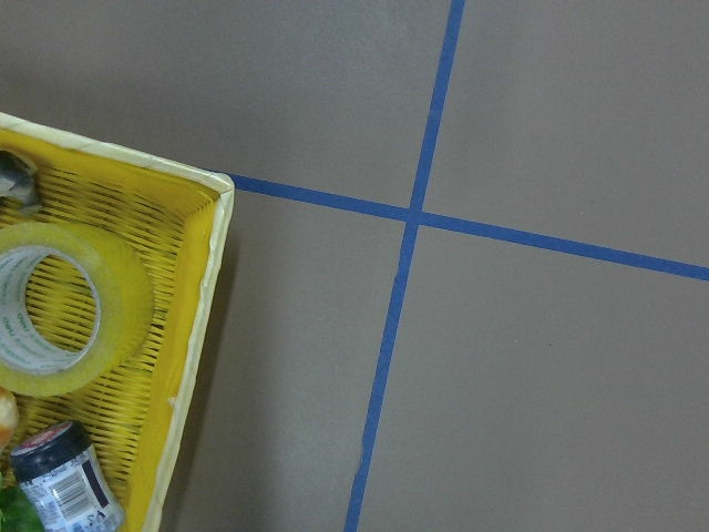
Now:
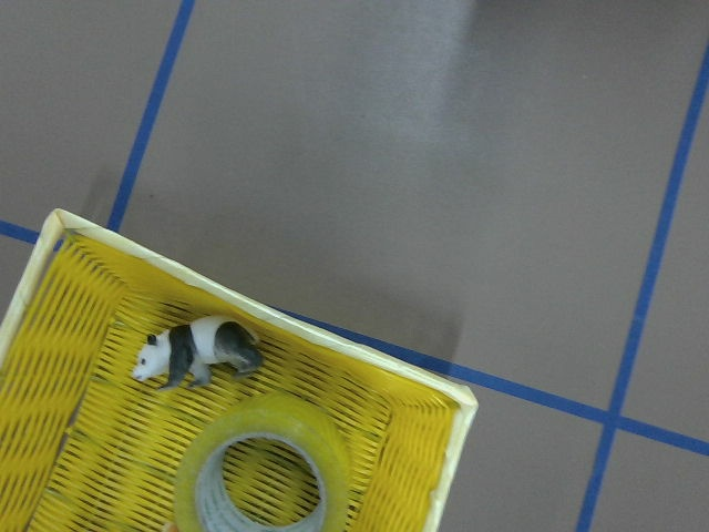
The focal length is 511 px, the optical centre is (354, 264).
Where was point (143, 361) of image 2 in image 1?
out of view
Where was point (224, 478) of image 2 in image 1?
[29, 312]
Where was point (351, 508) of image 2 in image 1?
[158, 326]
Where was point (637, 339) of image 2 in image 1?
[434, 134]
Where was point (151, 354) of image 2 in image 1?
out of view
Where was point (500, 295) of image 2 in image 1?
[289, 102]
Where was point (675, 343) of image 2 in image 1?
[472, 134]
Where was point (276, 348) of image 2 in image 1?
[65, 180]
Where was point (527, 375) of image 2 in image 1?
[326, 181]
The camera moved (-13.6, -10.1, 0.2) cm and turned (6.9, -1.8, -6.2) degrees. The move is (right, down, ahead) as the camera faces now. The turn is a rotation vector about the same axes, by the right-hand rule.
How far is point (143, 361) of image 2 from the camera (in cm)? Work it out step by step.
In image 1: out of view, so can't triangulate
Estimated depth ≈ 35.1 cm
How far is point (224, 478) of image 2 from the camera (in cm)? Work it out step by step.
In image 1: (29, 312)
Lens distortion: small
With the camera's turn undone = (29, 312) rotated by (-6.9, 1.8, 6.2) degrees = (40, 339)
Disparity in x = 40 - 224 = -184 px
Pixels from centre = 40 - 354 = -314 px
Depth = (focal length × move right - pixels from centre × move ahead) / disparity = (511 × (-13.6) - (-314) × 0.2) / (-184) = (-6949.6 - (-62.8)) / (-184) = -6886.8 / (-184) = 37.4 cm
